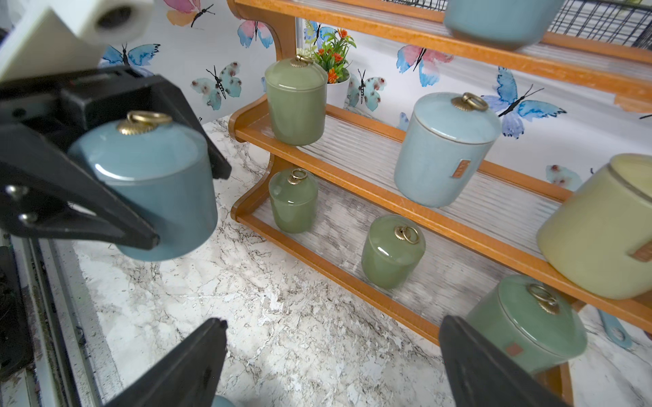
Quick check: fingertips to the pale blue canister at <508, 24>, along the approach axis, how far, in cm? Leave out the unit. 12.7
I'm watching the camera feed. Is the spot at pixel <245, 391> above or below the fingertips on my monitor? Below.
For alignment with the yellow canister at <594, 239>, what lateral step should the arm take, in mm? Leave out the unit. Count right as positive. +210
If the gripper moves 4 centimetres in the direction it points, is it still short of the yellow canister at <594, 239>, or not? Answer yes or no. Yes.
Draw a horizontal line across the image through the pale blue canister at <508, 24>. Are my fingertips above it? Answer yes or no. No.
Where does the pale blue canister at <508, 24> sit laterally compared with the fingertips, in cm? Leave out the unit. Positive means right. +12.1
